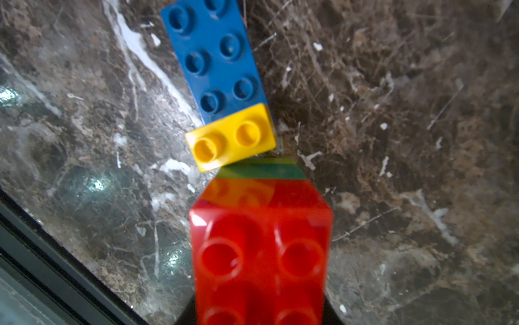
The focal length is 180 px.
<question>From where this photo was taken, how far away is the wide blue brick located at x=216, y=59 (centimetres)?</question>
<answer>7.8 cm</answer>
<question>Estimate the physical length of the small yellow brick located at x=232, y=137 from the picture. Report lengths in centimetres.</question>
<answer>3.4 cm</answer>
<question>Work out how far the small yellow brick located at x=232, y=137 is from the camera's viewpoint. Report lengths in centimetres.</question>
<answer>7.5 cm</answer>
